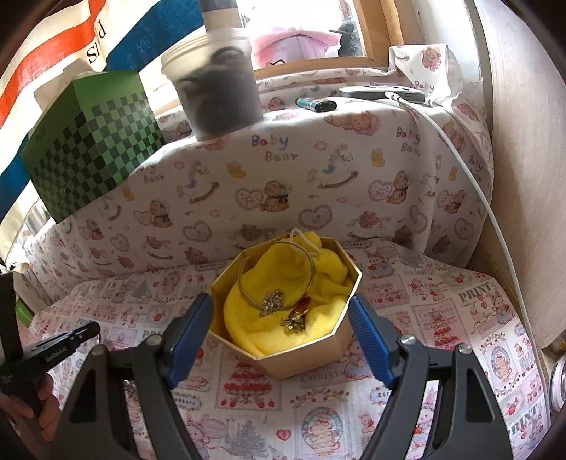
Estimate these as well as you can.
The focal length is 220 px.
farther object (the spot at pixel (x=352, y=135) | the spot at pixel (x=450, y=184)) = the spot at pixel (x=450, y=184)
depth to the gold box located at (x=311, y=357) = 12.5 centimeters
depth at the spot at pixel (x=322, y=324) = 13.7 centimeters
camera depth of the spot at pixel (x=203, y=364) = 16.1 centimeters
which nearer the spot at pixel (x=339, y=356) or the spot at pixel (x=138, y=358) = the spot at pixel (x=138, y=358)
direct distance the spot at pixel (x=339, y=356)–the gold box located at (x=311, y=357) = 2.6 centimeters
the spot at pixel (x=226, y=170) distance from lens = 18.8 centimeters
